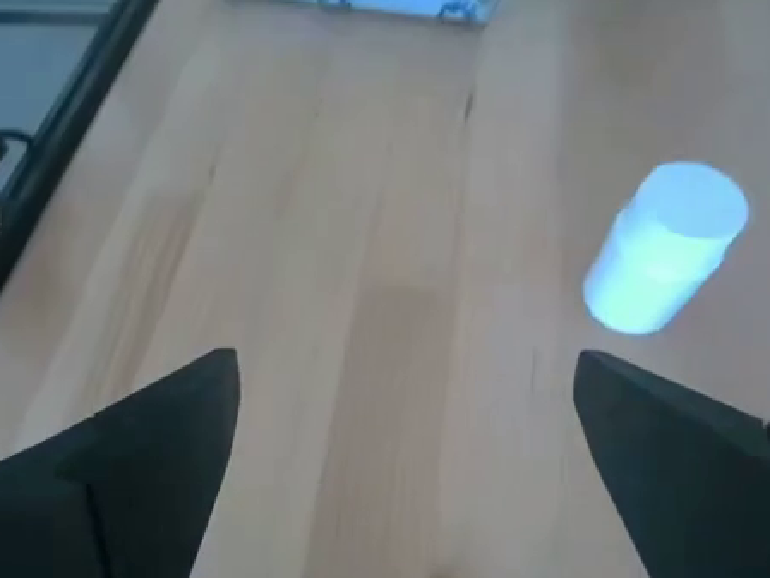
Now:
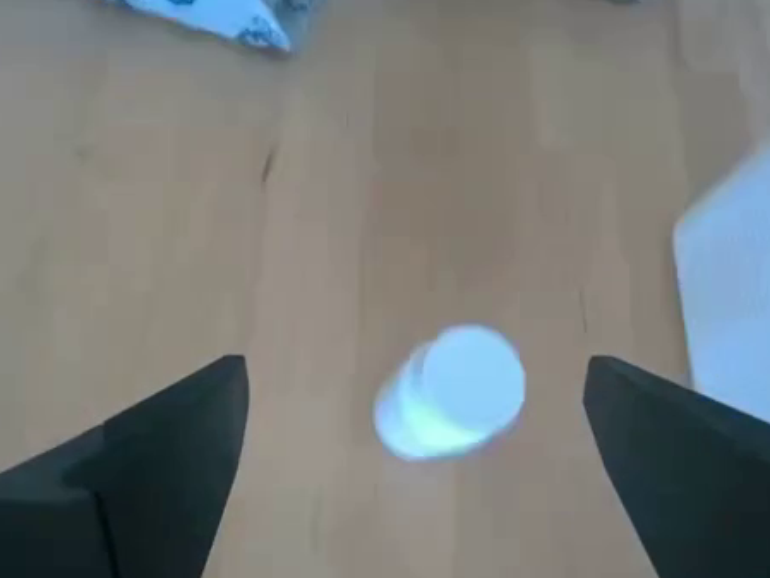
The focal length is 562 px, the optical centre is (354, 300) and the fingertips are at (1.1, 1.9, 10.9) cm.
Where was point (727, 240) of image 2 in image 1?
out of view
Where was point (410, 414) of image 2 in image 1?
[630, 250]
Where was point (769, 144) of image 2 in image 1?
out of view
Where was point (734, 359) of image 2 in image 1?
out of view
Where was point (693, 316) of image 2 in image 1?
out of view
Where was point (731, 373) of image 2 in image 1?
out of view
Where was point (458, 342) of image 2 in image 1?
[672, 173]
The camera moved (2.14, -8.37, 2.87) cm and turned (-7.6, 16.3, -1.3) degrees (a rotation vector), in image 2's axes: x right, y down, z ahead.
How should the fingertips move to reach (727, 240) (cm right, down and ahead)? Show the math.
Match in image 1: out of view, so can't triangulate
Estimated depth ≈ 26.0 cm
Right of the camera ≈ 17.5 cm
Down from the camera ≈ -2.8 cm
Offset = (right, down, depth) − fingertips = (17.5, -2.8, 26.0) − (1.1, 1.9, 10.9) = (16.4, -4.7, 15.1) cm
Between the fingers? no
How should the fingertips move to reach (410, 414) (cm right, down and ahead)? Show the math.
Match in image 1: (630, 250)
Lens distortion: small
With the camera's turn undone = (630, 250) rotated by (7.6, -16.3, 1.3) degrees = (456, 185)
Shift in y = 185 − 414 = -229 px
Pixels from centre = 185 − 300 = -115 px
Depth = (focal length × move down − pixels from centre × move ahead) ÷ shift = (562 × (-8.37) − (-115) × 2.87) ÷ (-229) = (-4703.94 − (-330.05)) ÷ (-229) = -4373.89 ÷ (-229) = 19.1 cm
Right of the camera = (x − centre x) × depth ÷ focal length = (410 − 354) × 19.1 ÷ 562 = 1.9 cm
Down from the camera = (y − centre y) × depth ÷ focal length = (414 − 300) × 19.1 ÷ 562 = 3.9 cm
Offset = (right, down, depth) − fingertips = (1.9, 3.9, 19.1) − (1.1, 1.9, 10.9) = (0.8, 2.0, 8.2) cm
Between the fingers? no
